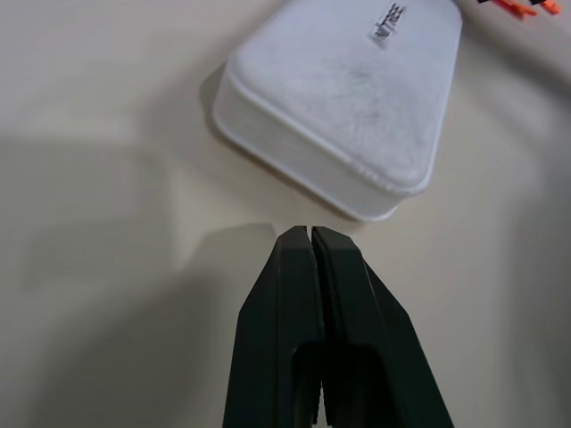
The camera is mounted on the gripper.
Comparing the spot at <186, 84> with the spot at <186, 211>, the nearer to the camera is the spot at <186, 211>.
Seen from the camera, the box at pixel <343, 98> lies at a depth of 11cm.
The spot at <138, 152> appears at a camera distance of 11cm.
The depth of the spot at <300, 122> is 10cm.
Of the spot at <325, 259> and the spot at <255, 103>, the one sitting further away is the spot at <255, 103>.
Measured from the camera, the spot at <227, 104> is 11cm away.
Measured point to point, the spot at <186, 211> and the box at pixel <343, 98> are 6cm apart.
